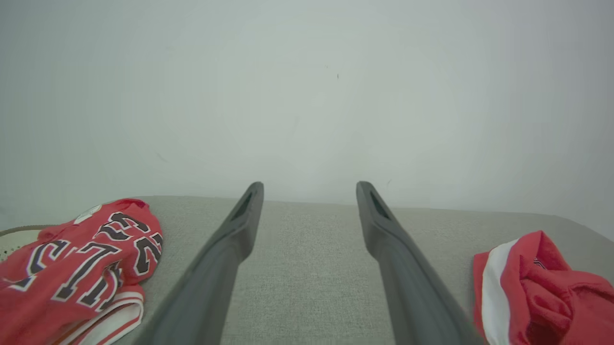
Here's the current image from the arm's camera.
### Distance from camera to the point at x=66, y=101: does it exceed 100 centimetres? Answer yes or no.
No

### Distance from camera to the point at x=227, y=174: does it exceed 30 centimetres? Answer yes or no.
Yes

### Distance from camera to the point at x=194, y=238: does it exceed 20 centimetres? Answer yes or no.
Yes

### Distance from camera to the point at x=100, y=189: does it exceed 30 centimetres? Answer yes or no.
Yes

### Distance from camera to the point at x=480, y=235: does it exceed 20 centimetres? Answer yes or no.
Yes

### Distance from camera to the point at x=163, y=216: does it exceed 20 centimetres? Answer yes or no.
Yes

